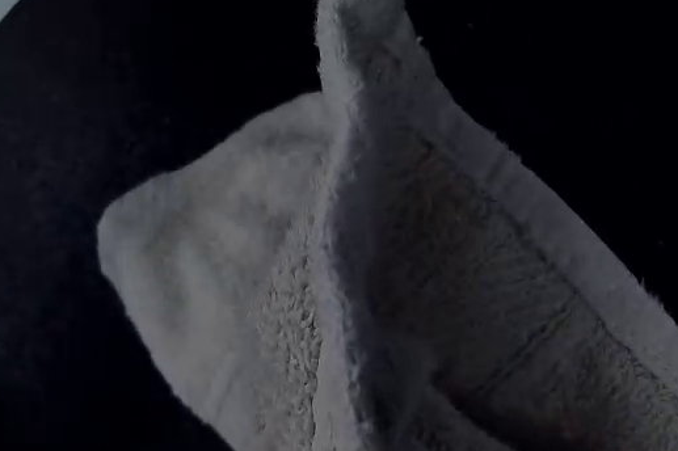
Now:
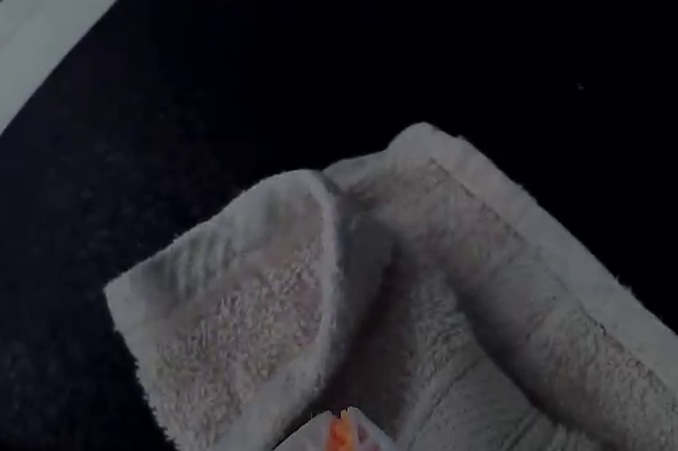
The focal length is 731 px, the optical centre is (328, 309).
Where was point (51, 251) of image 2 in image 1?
[1, 183]
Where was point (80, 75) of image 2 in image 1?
[27, 25]
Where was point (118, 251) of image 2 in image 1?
[62, 179]
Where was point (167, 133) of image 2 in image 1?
[106, 73]
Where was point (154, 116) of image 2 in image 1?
[95, 59]
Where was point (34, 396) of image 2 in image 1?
out of view
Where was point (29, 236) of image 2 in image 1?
out of view
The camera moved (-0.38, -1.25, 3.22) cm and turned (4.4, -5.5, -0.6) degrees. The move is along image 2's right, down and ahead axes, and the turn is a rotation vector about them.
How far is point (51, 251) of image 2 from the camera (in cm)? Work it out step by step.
In image 1: (1, 183)
Lens distortion: too large to triangulate
Depth by eye ≈ 32.7 cm
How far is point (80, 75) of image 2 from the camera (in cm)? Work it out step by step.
In image 1: (27, 25)
Lens distortion: too large to triangulate
Depth by eye ≈ 39.4 cm
